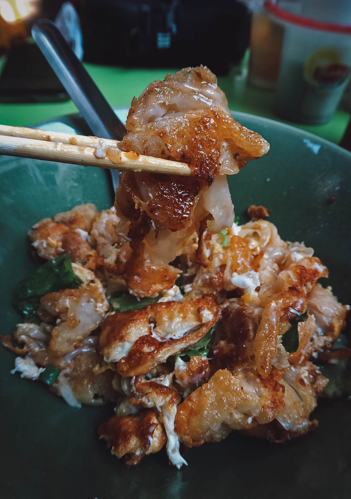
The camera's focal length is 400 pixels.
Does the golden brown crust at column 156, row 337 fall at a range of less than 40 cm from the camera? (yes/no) Yes.
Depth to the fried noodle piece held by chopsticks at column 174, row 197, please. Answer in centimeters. 13.8
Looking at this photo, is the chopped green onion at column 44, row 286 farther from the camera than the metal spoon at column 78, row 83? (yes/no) No.
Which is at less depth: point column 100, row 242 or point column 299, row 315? point column 299, row 315
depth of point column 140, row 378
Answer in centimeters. 15.9
